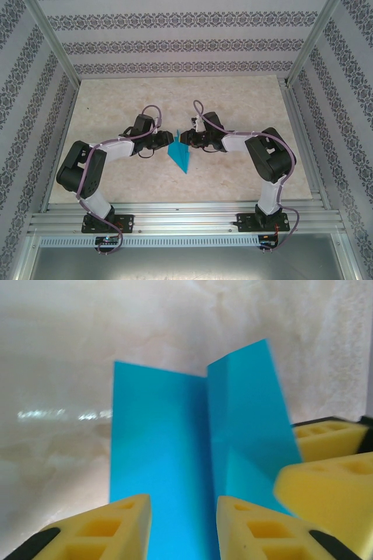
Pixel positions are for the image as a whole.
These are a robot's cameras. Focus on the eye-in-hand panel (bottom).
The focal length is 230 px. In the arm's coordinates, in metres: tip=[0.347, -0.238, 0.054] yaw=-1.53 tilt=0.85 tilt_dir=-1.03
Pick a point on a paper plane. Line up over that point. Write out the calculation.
Paper plane: pixel (169, 461)
Going straight down, the gripper lands at: (131, 481)
Error right in the image ≈ 0.026 m
Error up in the image ≈ 0.007 m
Image right, in the arm's axes = (cos(yaw), sin(yaw)) = (cos(-1.53), sin(-1.53)) = (0.041, -0.999)
Image up, in the arm's axes = (-sin(yaw), cos(yaw)) = (0.999, 0.041)
Move = error right * image right + error up * image up = 0.026 * (0.041, -0.999) + 0.007 * (0.999, 0.041) = (0.008, -0.026) m
New position = tip + move = (0.347, -0.238) + (0.008, -0.026) = (0.355, -0.264) m
Length of the move = sqrt(0.008^2 + (-0.026)^2) = 0.027 m
Lined up before moving (within 0.02 m)? 0.027 >= 0.02, so no
